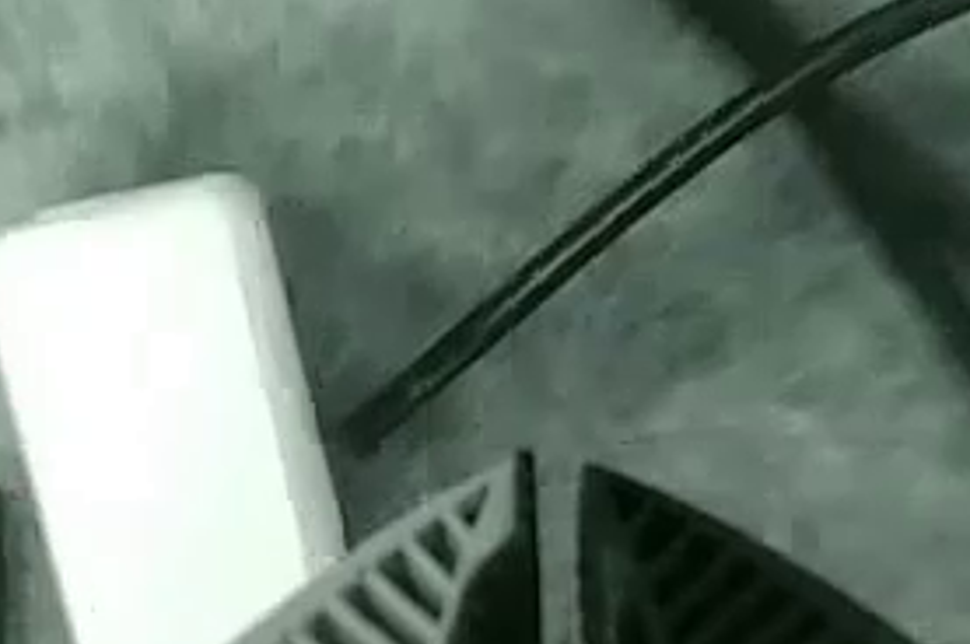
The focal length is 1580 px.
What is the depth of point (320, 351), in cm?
15.4
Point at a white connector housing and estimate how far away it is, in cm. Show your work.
Pixel: (134, 306)
Endpoints: (32, 483), (310, 414)
Size in the image = √((310 - 32)² + (483 - 414)²) = 286 px
Actual size ≈ 2.3 cm
Distance = focal length × actual size / size in the image = 1580 × 2.3 / 286 = 12.7 cm
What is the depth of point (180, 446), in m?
0.13
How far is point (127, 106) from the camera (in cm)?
15.0
